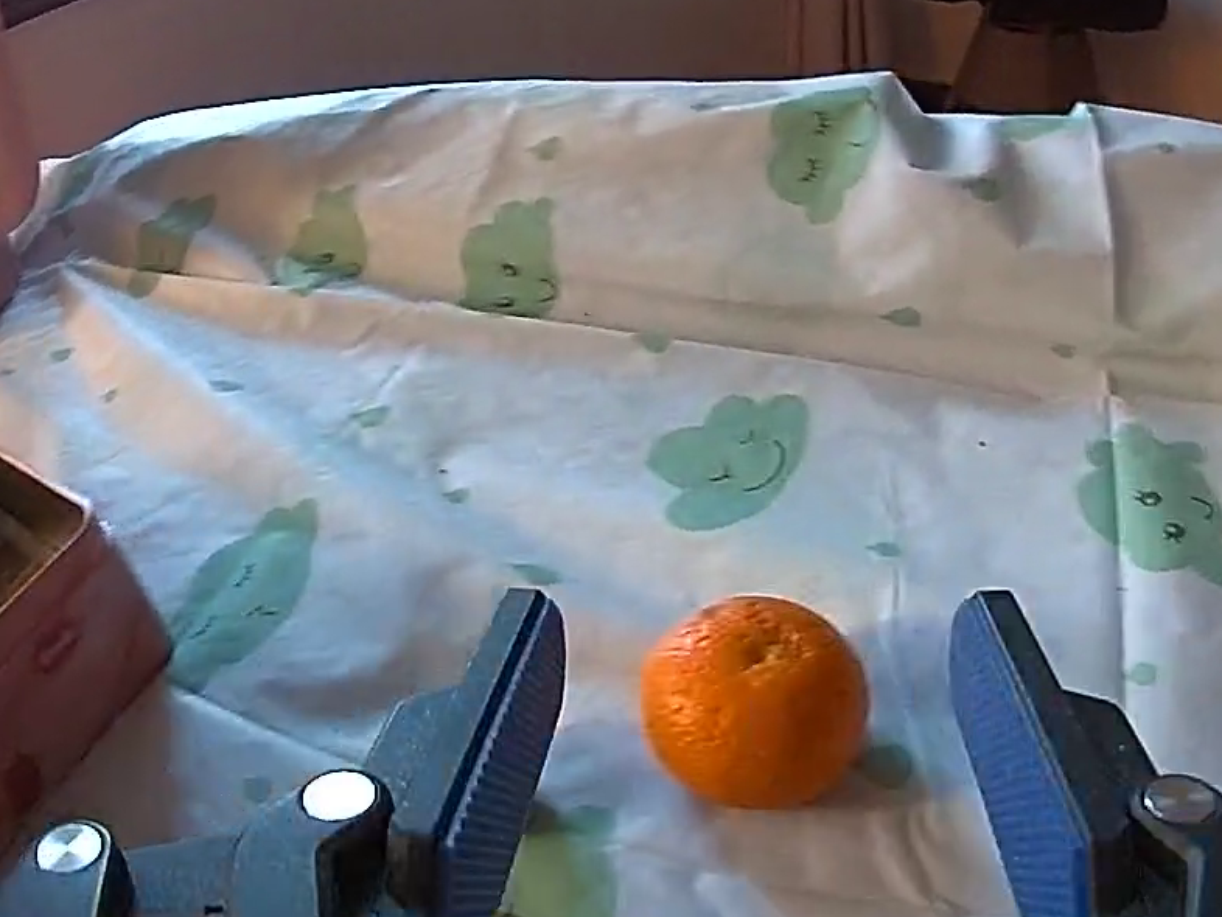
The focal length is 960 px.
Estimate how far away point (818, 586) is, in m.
0.233
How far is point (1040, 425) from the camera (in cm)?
28.2
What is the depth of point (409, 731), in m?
0.087
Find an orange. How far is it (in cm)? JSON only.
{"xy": [756, 703], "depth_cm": 17.0}
